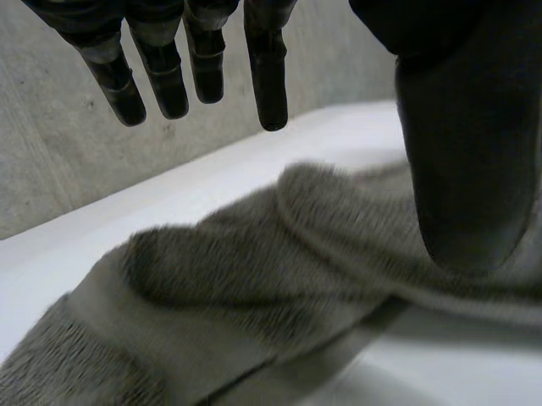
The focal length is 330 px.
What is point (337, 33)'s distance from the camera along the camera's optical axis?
92.1cm

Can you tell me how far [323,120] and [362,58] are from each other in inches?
15.60

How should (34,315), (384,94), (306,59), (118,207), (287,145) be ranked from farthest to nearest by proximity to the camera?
(384,94) > (306,59) > (287,145) > (118,207) > (34,315)

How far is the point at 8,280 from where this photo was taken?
0.36 meters

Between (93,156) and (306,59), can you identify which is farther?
(306,59)

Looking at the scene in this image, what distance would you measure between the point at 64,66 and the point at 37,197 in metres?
0.21

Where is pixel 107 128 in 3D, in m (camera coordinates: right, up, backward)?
(-0.282, 0.133, -0.565)

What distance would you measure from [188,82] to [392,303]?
582 millimetres

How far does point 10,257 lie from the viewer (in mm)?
425

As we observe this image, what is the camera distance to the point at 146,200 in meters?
0.51

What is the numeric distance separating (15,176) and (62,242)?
0.15m

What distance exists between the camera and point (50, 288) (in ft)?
1.07

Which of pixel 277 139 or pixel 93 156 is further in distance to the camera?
pixel 277 139

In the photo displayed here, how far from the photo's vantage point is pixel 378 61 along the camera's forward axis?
1.07 meters

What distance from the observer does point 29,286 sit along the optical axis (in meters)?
0.34

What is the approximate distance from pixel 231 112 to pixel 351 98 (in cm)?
45.0

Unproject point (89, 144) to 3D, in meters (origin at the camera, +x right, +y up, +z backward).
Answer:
(-0.304, 0.103, -0.551)

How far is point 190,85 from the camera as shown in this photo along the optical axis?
0.65m

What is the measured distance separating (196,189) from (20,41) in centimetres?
32.7

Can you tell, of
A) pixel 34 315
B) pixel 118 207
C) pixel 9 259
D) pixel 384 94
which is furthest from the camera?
pixel 384 94

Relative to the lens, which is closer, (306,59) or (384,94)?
(306,59)

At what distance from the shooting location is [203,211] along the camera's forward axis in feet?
1.37

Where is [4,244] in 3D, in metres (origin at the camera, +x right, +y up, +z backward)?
(-0.385, -0.055, -0.474)
